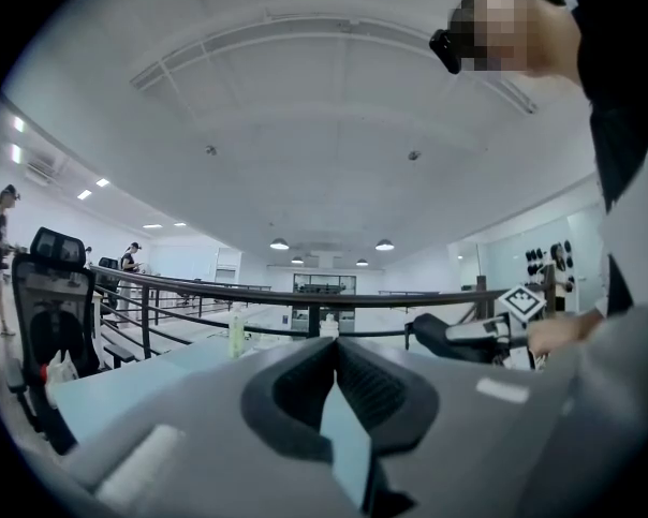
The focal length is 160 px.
**Please determine how far apart point (227, 270) and point (306, 159) are. I need it in m.**
4.92 metres

**How much farther off is point (348, 321) than point (227, 270)? I need it in m.**
2.69 metres

**Hey, which is nearer the camera, point (428, 287) or point (306, 159)?**
point (306, 159)

**Could you tell me how far apart point (292, 224) and point (428, 287) really are? I need it in m.**
5.02 metres

**From point (317, 329), how far is point (361, 289)? I need it in m.**
6.81 metres

**distance from camera to point (317, 329)? I need it in m.**
0.92 metres

